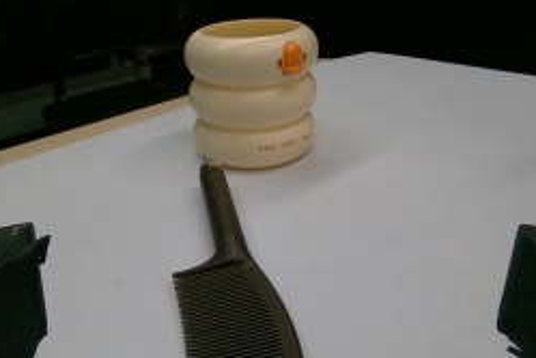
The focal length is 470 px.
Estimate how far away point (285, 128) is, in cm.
36.0
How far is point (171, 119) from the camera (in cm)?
49.2
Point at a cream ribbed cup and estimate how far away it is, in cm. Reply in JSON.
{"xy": [250, 57], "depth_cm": 32.5}
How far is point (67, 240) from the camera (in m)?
0.301
